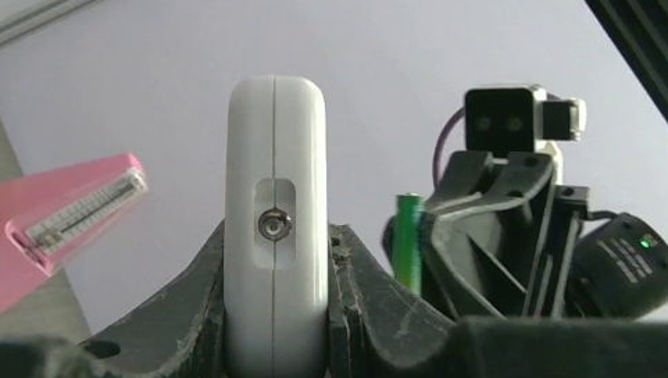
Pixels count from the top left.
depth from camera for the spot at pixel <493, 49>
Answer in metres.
0.973 m.

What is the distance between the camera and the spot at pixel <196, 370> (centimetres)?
Somewhere near 7.4 cm.

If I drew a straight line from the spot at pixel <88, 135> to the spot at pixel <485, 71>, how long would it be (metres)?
Roughly 0.638 m in a straight line.

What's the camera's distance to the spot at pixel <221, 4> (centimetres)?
96.7 cm from the camera.

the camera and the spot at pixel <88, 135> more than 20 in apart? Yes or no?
yes

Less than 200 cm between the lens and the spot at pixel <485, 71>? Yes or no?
yes

